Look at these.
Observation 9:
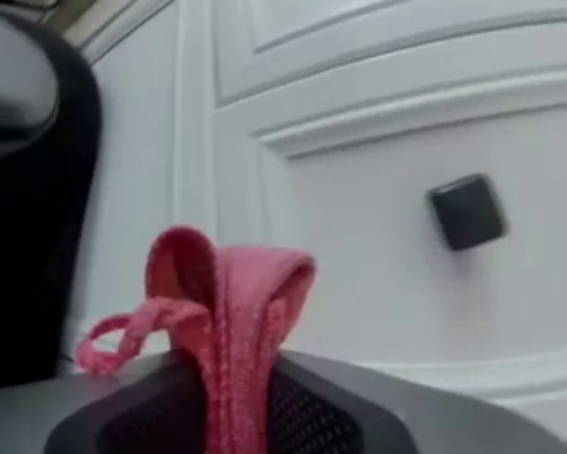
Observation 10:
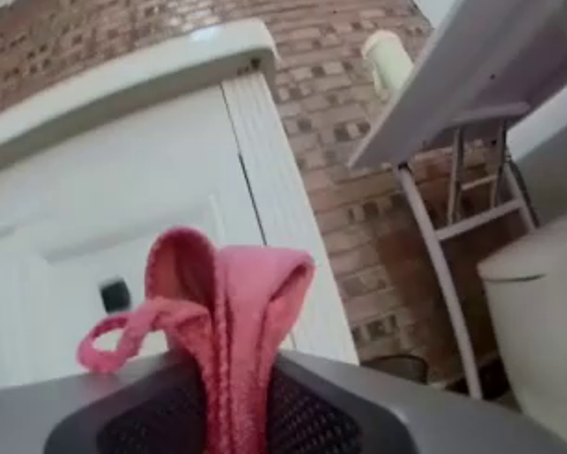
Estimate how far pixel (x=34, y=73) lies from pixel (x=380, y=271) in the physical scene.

159.8 cm

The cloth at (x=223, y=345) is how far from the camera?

9.4 cm

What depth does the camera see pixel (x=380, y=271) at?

78.3 cm

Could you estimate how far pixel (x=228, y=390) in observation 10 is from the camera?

9.4 cm

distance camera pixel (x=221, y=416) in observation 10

9.3 cm

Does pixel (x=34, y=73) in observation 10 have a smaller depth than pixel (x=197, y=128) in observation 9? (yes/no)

no

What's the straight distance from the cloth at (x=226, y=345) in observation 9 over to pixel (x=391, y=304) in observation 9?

8.7 cm

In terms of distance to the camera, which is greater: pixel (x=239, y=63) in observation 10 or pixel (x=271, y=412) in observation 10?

pixel (x=239, y=63) in observation 10

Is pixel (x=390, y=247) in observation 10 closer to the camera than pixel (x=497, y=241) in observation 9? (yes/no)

no

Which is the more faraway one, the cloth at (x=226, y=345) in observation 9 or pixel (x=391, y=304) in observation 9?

pixel (x=391, y=304) in observation 9

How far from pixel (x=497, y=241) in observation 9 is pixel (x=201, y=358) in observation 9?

13.9 cm

